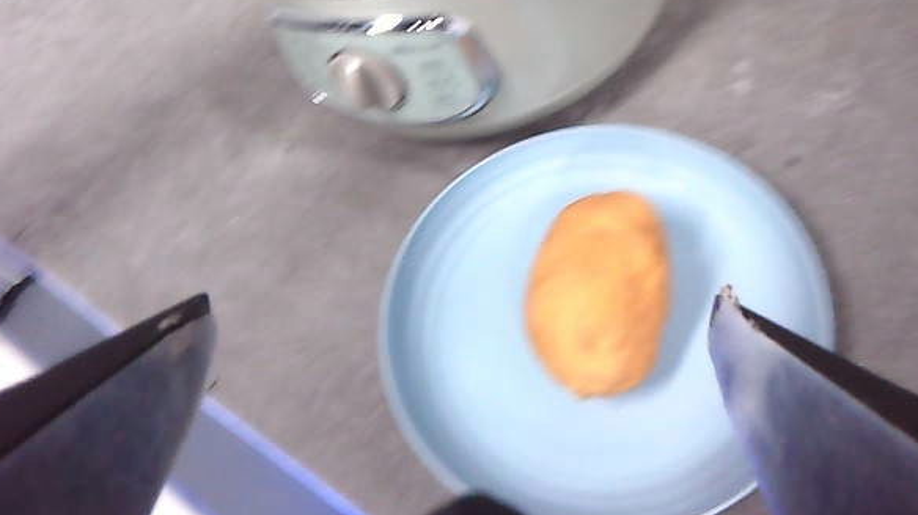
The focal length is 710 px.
Compute the distance along the gripper's forward axis from the finger tips to the light-blue plate at pixel <643, 462>.
roughly 0.121 m
Compute the distance along the gripper's forward axis from the finger tips to the orange-brown potato at pixel <598, 300>.
roughly 0.136 m
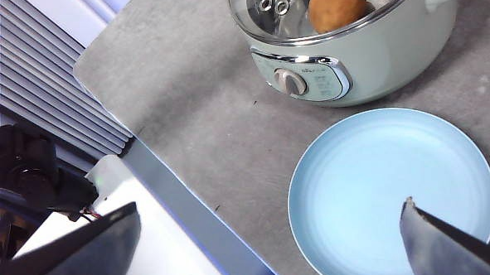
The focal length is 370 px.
Compute the distance along the gripper's forward axis from the finger tips to the orange-brown potato at pixel <337, 2>.
roughly 0.331 m
Compute the distance along the gripper's forward axis from the finger tips to the light-blue plate at pixel <382, 156>.
roughly 0.262 m
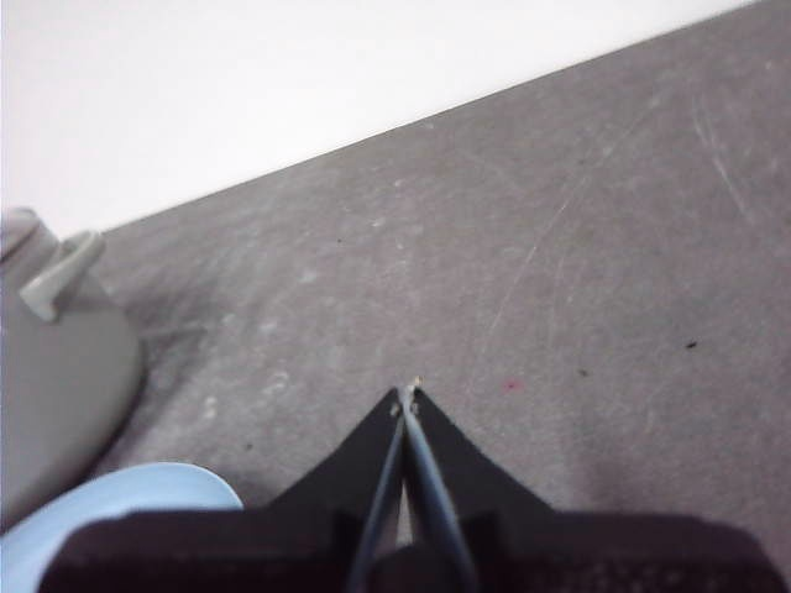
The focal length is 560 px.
Compute the distance along the gripper's forward axis from the finger tips to the light-blue plate at pixel <152, 487>.
roughly 0.132 m
